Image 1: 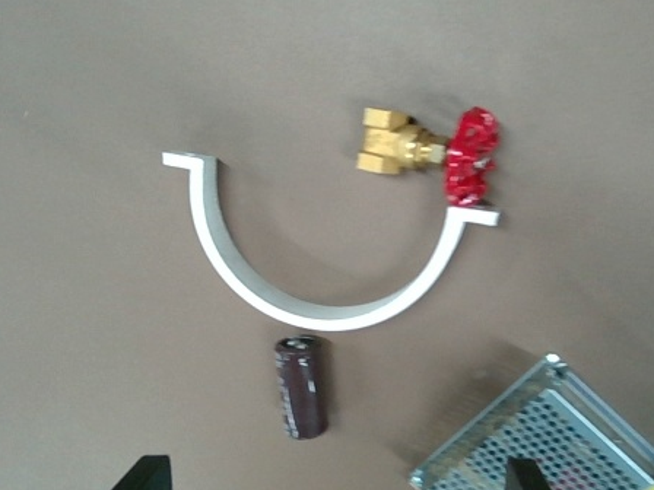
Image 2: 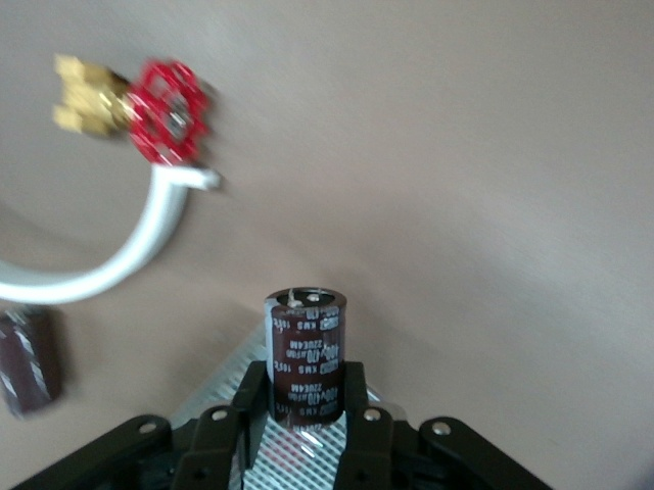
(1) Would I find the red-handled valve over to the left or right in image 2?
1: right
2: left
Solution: 2
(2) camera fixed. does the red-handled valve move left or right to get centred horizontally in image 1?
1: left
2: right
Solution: 1
